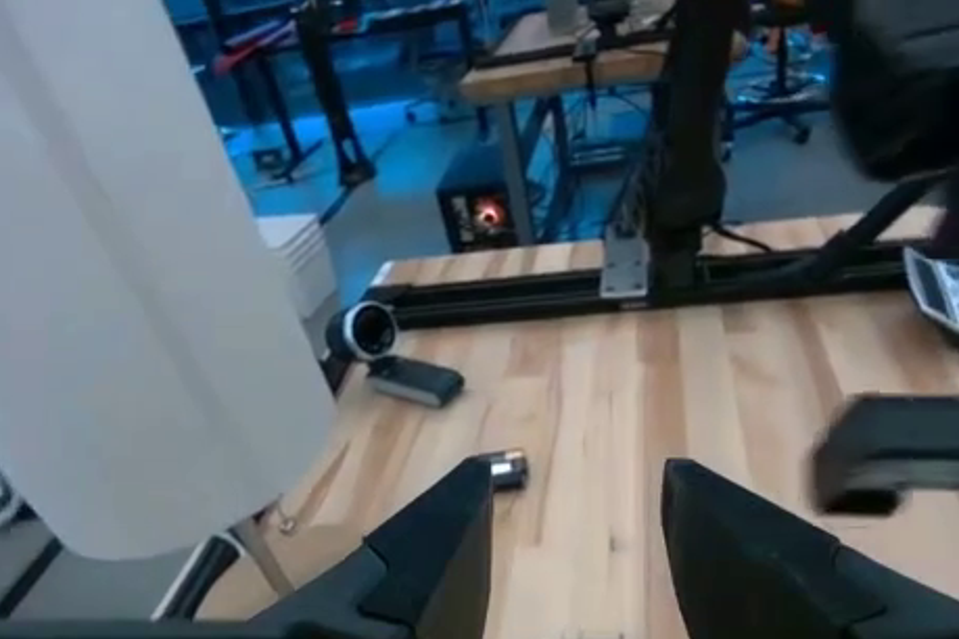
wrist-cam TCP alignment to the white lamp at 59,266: left 17.7 centimetres / up 0.9 centimetres
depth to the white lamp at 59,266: 24.4 centimetres
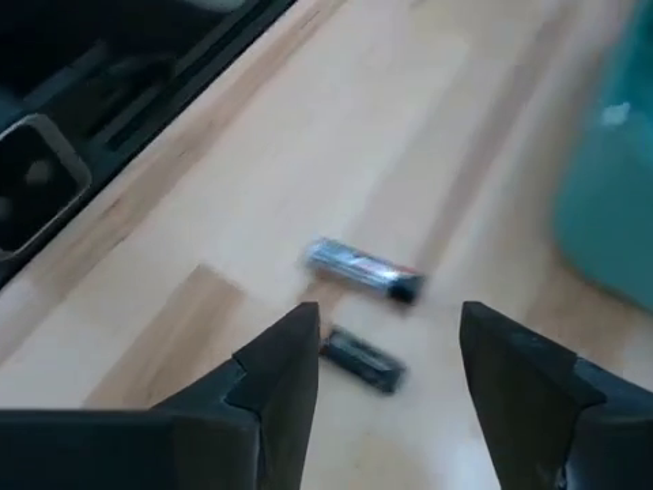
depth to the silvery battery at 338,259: 18.2 centimetres
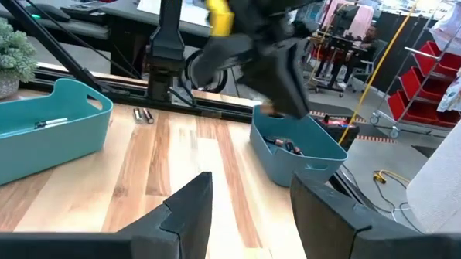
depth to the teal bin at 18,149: 29.7 centimetres
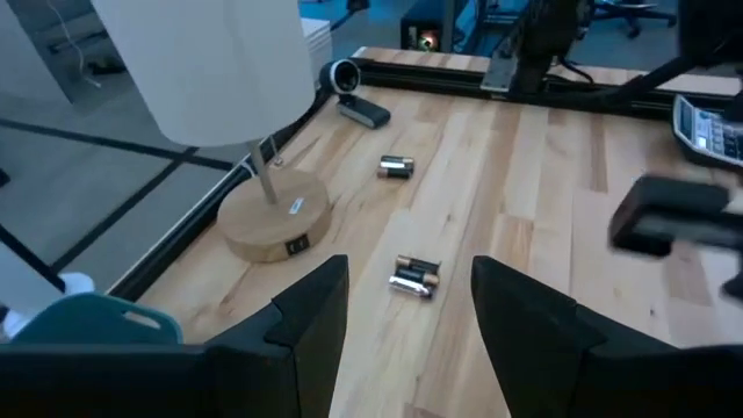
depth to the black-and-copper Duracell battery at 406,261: 42.0 centimetres
